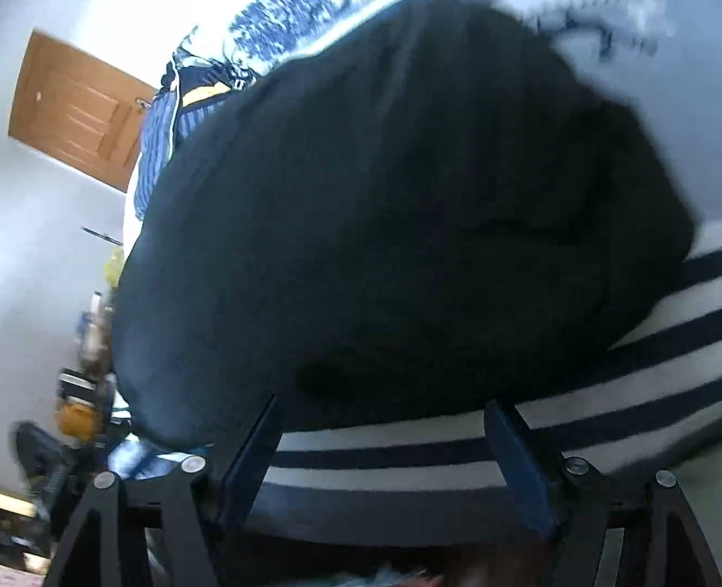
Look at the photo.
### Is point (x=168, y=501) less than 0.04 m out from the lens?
No

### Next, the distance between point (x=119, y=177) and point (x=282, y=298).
That's roughly 2.844 m.

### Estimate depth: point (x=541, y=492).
Roughly 0.061 m from the viewpoint.

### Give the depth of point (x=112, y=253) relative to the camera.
Maybe 1.912 m.

